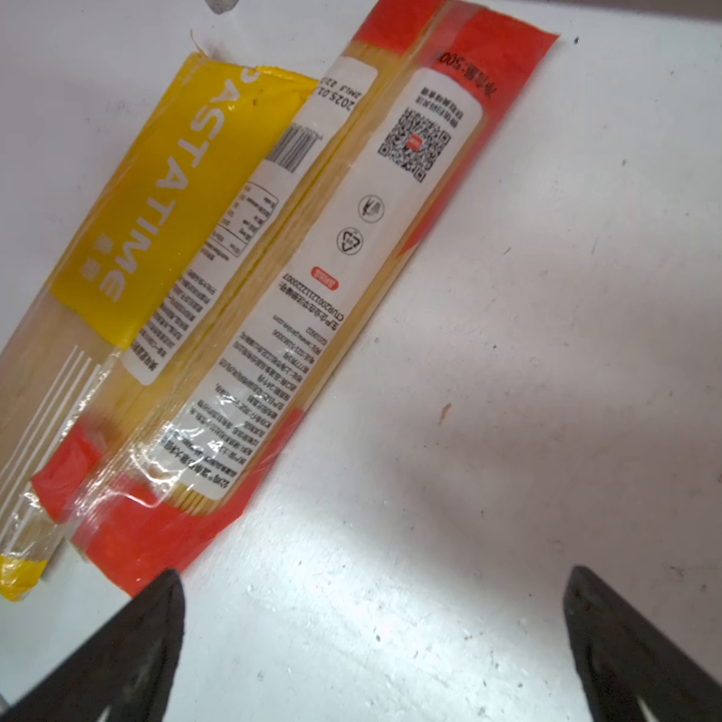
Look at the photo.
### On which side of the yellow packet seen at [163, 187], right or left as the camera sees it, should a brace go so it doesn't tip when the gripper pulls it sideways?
right

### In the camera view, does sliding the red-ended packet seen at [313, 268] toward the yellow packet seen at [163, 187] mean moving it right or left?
left

